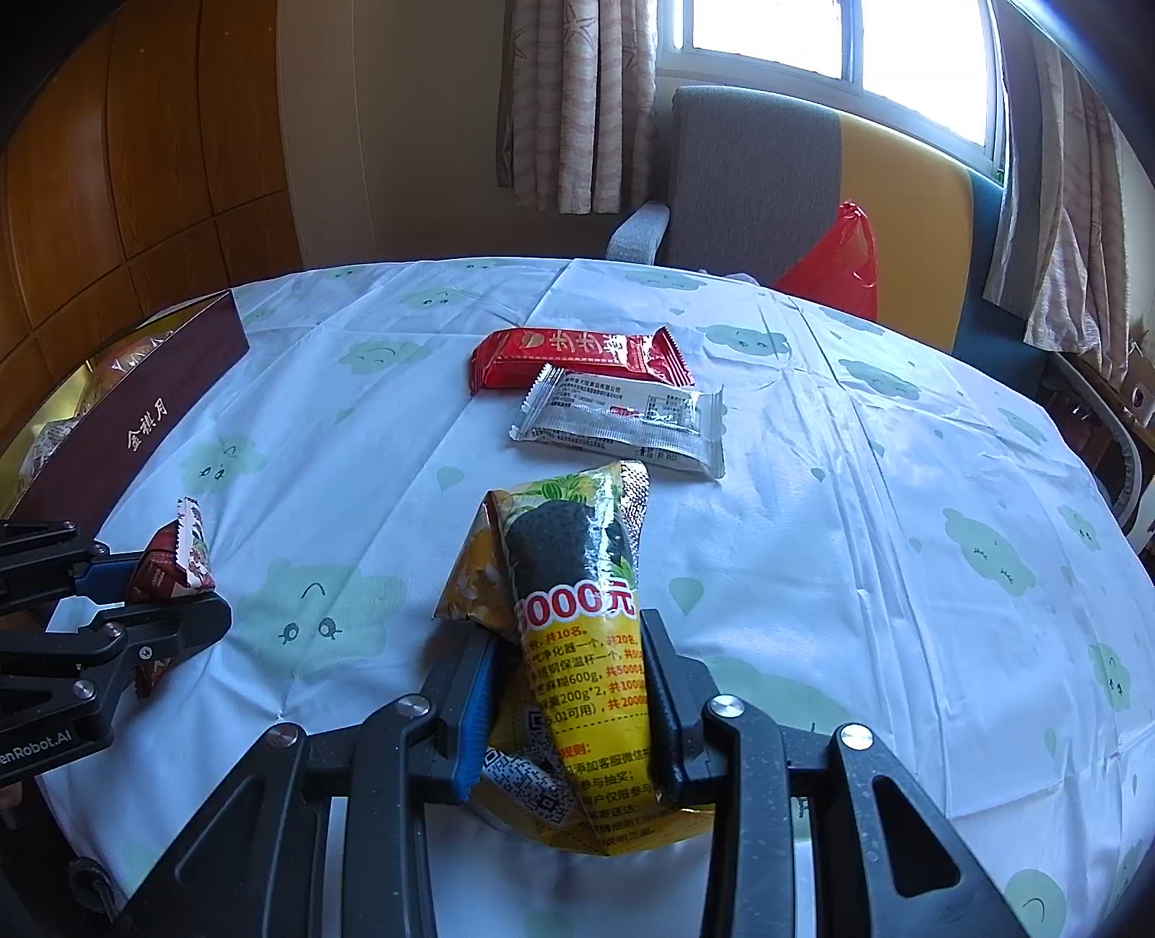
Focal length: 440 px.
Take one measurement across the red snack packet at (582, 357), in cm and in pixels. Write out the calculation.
True size ≈ 11.9 cm
Edge pixels: (469, 361), (681, 354)
Size in the image = √((681 - 469)² + (361 - 354)²) = 212 px
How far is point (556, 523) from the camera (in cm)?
11.2
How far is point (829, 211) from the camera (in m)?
0.691
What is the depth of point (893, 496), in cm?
16.8
